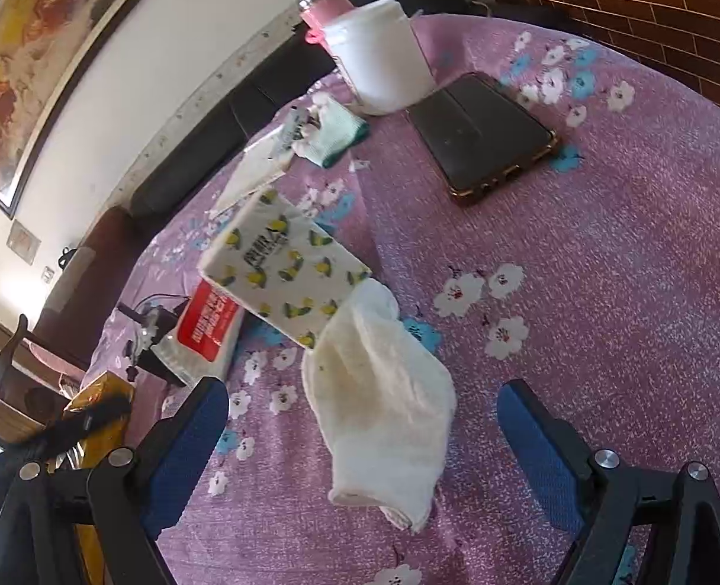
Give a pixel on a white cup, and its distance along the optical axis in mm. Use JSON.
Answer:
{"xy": [383, 55], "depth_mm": 282}

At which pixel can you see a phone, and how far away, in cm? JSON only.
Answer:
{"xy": [481, 135], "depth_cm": 21.8}

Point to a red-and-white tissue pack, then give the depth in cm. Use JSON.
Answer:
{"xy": [205, 330], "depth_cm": 25.9}

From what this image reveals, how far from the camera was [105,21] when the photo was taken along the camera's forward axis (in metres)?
1.05

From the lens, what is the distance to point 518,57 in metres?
0.22

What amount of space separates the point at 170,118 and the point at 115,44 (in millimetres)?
536

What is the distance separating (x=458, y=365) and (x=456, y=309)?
0.096 feet

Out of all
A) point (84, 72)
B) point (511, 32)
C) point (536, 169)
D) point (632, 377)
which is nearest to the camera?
point (632, 377)

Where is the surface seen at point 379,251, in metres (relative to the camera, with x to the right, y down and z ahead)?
(0.012, -0.025, 0.226)

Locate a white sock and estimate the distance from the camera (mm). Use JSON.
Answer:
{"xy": [386, 410], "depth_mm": 143}

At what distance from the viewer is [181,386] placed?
29.5 centimetres

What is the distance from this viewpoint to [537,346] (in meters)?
0.13

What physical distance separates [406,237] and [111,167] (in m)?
2.11

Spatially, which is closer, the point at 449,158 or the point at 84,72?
the point at 449,158

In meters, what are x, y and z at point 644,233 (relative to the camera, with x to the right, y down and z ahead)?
(0.124, -0.024, 0.121)

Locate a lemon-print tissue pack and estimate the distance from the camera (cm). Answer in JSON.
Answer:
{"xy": [288, 268], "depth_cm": 17.2}

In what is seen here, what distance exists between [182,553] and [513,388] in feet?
0.76

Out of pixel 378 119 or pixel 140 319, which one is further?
pixel 378 119

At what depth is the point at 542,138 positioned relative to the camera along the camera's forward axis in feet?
0.59

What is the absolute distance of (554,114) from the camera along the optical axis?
0.627 ft

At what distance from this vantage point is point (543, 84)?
0.20m

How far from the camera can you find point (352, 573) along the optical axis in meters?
0.12
